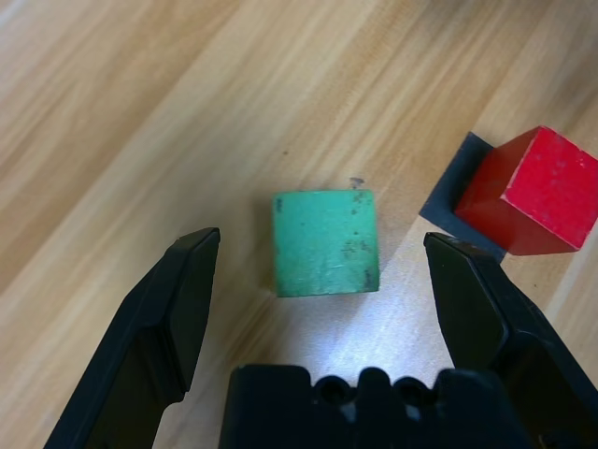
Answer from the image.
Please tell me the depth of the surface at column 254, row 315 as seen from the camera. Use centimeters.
About 16.7 cm.
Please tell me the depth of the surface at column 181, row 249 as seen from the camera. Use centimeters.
About 9.8 cm.
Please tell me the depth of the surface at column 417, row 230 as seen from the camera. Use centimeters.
About 17.9 cm.
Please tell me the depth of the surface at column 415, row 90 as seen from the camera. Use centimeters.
About 18.9 cm.
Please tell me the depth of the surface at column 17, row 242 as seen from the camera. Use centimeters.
About 16.3 cm.
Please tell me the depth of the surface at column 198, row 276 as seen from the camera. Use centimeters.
About 9.9 cm.
